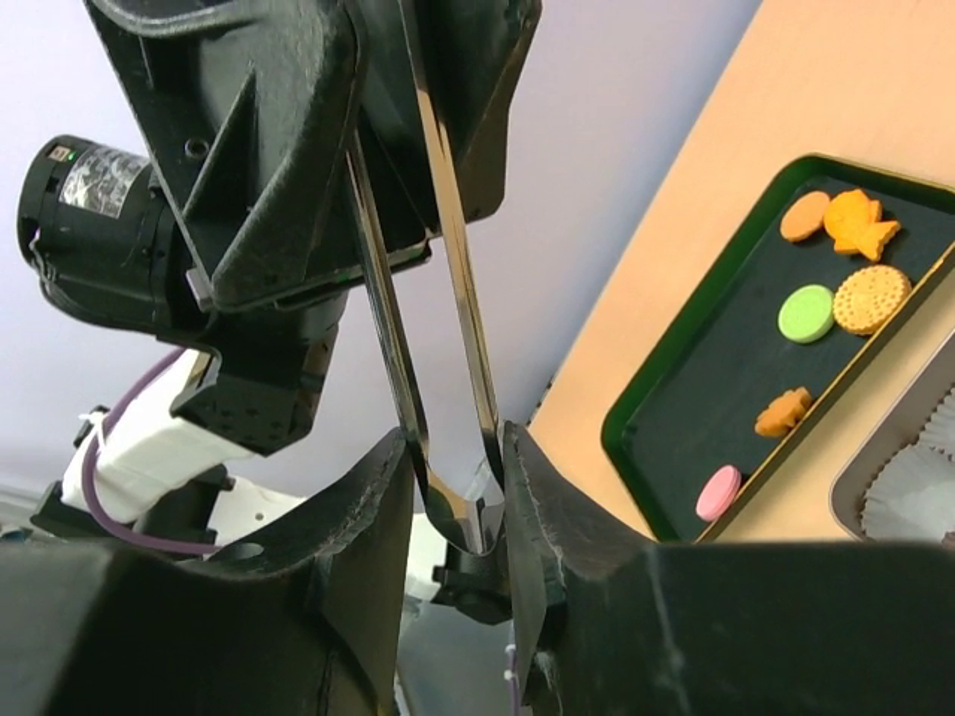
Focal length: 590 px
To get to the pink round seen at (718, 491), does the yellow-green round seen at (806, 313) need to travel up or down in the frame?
down

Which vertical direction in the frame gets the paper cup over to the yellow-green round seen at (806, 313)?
up

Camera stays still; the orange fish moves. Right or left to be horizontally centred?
left

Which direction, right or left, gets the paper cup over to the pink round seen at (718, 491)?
left

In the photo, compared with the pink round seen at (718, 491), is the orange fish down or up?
up

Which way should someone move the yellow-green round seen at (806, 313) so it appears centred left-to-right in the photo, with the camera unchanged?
left

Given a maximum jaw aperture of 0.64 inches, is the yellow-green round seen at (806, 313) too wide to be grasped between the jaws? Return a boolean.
true

